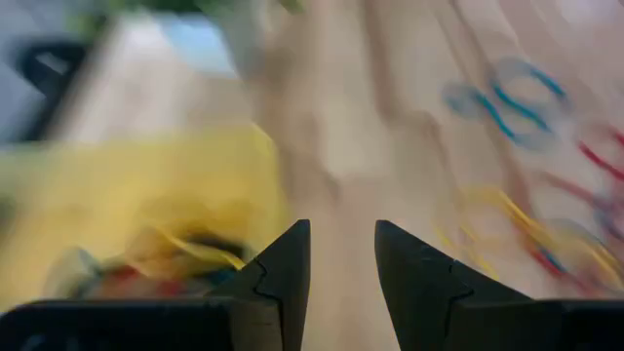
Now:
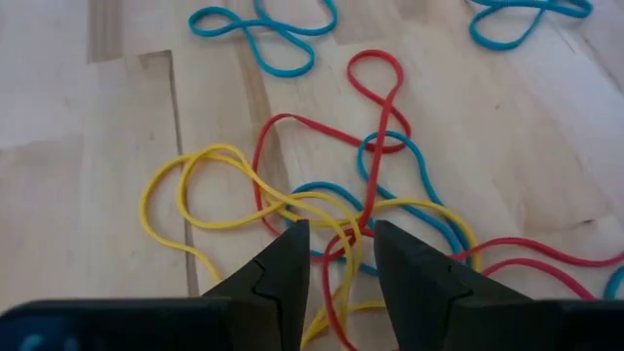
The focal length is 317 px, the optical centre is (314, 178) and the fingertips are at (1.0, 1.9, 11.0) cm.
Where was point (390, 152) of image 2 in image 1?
out of view
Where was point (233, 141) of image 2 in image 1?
[496, 184]
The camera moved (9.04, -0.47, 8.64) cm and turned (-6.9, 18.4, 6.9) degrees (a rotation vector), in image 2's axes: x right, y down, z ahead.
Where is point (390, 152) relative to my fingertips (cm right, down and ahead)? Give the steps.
In image 1: out of view, so can't triangulate
Estimated depth ≈ 14.3 cm
Right of the camera = (x − centre x) × depth / focal length = (390 − 314) × 14.3 / 317 = 3.4 cm
Down from the camera = (y − centre y) × depth / focal length = (152 − 178) × 14.3 / 317 = -1.2 cm
From the fingertips = (right, down, depth) − fingertips = (3.4, -1.2, 14.3) − (1.0, 1.9, 11.0) = (2.4, -3.1, 3.3) cm
Would closing now pinch that exact spot? no
